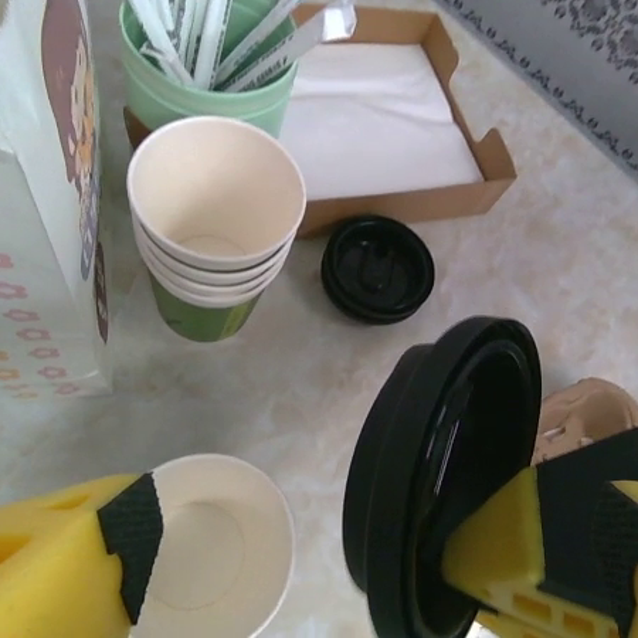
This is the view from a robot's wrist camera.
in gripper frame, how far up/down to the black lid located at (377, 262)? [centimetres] 9.9 cm down
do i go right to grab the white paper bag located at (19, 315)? no
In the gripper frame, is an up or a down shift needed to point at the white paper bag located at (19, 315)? down
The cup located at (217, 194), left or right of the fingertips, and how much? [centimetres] 9.9 cm left
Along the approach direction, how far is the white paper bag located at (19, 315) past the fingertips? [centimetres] 14.5 cm
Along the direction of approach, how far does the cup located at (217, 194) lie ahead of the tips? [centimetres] 26.8 cm
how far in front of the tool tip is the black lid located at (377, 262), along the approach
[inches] 13.9 in
